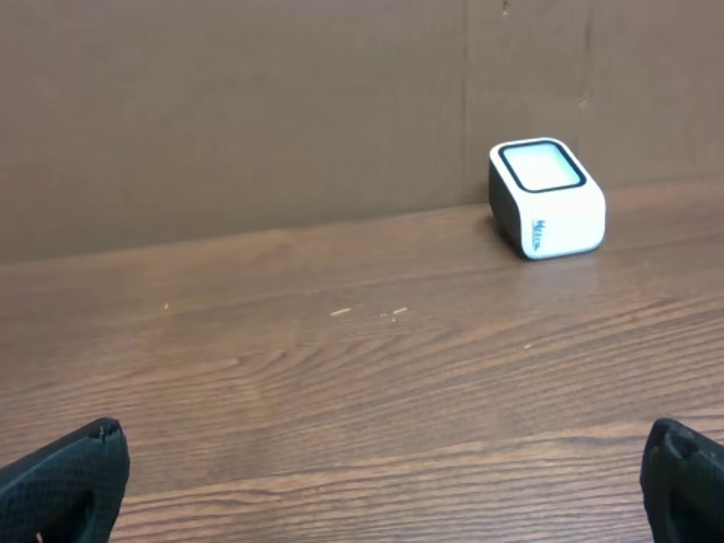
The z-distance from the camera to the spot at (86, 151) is 24 inches.
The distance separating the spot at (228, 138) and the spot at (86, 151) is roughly 7 inches.
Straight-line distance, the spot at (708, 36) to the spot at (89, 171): 30 inches.
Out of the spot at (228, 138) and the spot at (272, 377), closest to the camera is the spot at (272, 377).
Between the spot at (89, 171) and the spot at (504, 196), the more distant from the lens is the spot at (89, 171).
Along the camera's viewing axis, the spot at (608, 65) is 23 inches out.
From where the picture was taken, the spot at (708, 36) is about 22 inches away.
